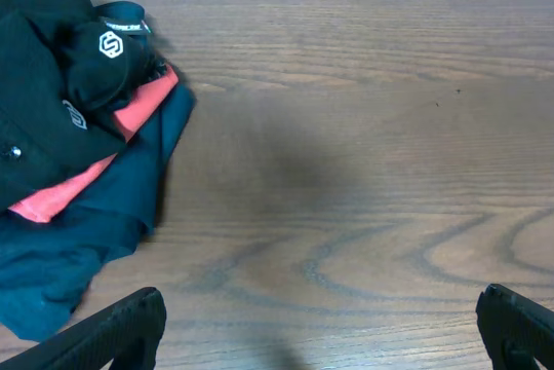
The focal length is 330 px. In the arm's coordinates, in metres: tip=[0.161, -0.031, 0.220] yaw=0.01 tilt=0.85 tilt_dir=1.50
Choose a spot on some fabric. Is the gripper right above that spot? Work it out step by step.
Fabric: pixel (47, 201)
Where the gripper would land: (298, 317)
Error right in the image ≈ -0.196 m
Error up in the image ≈ 0.078 m
Image right, in the arm's axes = (cos(yaw), sin(yaw)) = (cos(0.01), sin(0.01)) = (1.000, 0.010)
Image up, in the arm's axes = (-sin(yaw), cos(yaw)) = (-0.010, 1.000)
Move = error right · image right + error up · image up = -0.196 · (1.000, 0.010) + 0.078 · (-0.010, 1.000) = (-0.197, 0.076) m
New position = tip + move = (0.161, -0.031) + (-0.197, 0.076) = (-0.036, 0.045) m
Length of the move = √((-0.197)² + 0.076²) = 0.211 m
Lined up (within 0.02 m)? 0.211 ≥ 0.02, so no
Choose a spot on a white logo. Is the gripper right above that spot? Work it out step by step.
White logo: pixel (111, 46)
Where the gripper would land: (298, 317)
Error right in the image ≈ -0.161 m
Error up in the image ≈ 0.200 m
Image right, in the arm's axes = (cos(yaw), sin(yaw)) = (cos(0.01), sin(0.01)) = (1.000, 0.010)
Image up, in the arm's axes = (-sin(yaw), cos(yaw)) = (-0.010, 1.000)
Move = error right · image right + error up · image up = -0.161 · (1.000, 0.010) + 0.200 · (-0.010, 1.000) = (-0.163, 0.198) m
New position = tip + move = (0.161, -0.031) + (-0.163, 0.198) = (-0.002, 0.167) m
Length of the move = √((-0.163)² + 0.198²) = 0.256 m
Lined up (within 0.02 m)? 0.256 ≥ 0.02, so no
